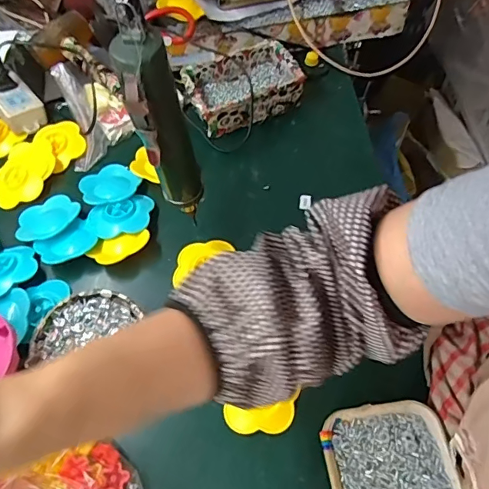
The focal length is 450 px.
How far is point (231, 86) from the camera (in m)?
0.599
